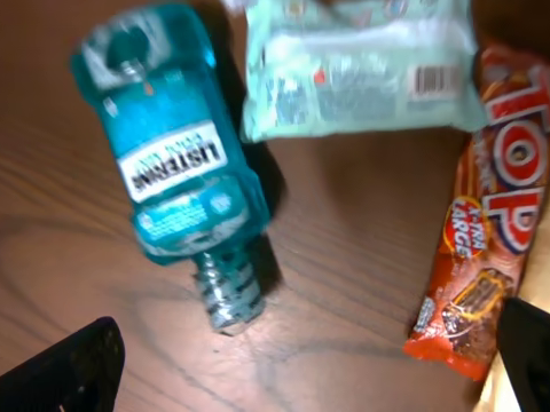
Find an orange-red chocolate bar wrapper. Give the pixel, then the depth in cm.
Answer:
(489,218), 17.9 cm

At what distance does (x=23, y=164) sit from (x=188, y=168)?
0.134 metres

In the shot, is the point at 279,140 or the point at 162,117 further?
the point at 279,140

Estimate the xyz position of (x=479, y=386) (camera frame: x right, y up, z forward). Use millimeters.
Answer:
(113, -100, 198)

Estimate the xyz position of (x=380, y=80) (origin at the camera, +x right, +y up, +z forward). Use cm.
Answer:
(5.2, 6.2, 18.0)

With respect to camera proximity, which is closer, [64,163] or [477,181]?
[477,181]

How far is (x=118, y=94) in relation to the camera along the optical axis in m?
0.196

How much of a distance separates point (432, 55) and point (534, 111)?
0.057 meters

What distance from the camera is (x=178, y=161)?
0.623ft

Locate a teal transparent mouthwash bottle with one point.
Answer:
(170, 172)

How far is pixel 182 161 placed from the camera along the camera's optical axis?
0.622 feet

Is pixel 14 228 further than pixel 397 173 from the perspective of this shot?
Yes

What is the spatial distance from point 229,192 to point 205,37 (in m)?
0.085

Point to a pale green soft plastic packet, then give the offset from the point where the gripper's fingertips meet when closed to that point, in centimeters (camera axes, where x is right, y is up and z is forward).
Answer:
(359, 69), offset (3.6, 10.2, 8.6)

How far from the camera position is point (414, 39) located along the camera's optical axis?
6.90 inches

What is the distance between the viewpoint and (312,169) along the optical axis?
0.212 metres

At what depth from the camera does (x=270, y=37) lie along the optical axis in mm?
194

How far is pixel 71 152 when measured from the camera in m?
0.242

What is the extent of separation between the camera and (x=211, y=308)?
0.194 metres

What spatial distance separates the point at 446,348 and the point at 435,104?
0.408 ft
